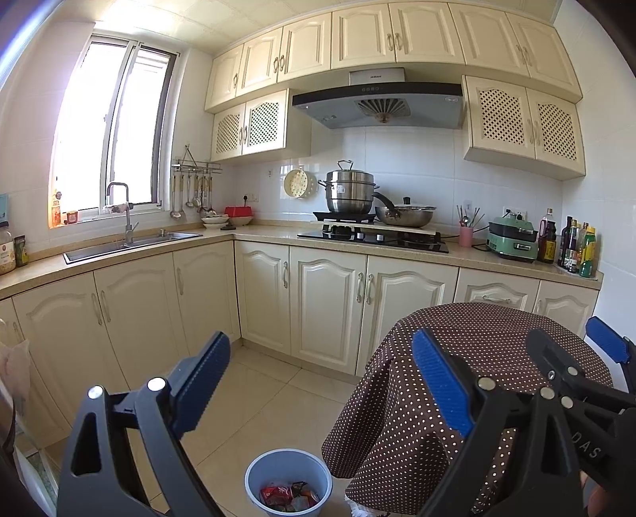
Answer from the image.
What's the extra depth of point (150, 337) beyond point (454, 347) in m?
0.54 m
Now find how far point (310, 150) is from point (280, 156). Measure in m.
0.23 m
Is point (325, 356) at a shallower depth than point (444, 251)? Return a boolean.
False
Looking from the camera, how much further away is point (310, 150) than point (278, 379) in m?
0.38 m
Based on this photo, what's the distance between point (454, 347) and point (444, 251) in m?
0.70 m
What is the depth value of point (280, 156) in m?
1.72 m
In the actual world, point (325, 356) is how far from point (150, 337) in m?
0.96 m
